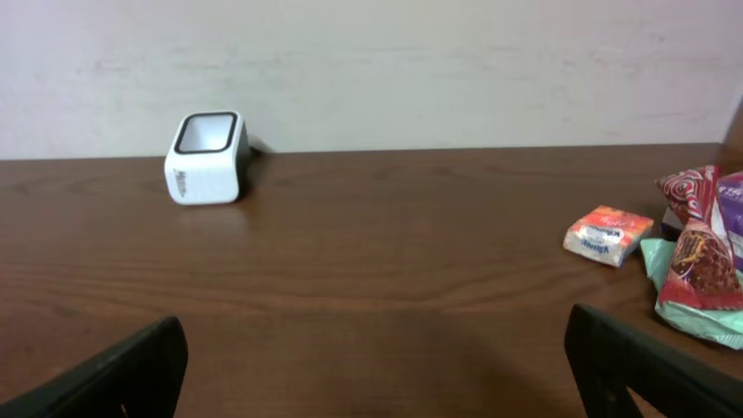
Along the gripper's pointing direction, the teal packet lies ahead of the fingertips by 14 centimeters.
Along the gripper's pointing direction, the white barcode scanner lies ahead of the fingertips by 38 centimeters.
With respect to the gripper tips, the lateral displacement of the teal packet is 25 centimeters right.
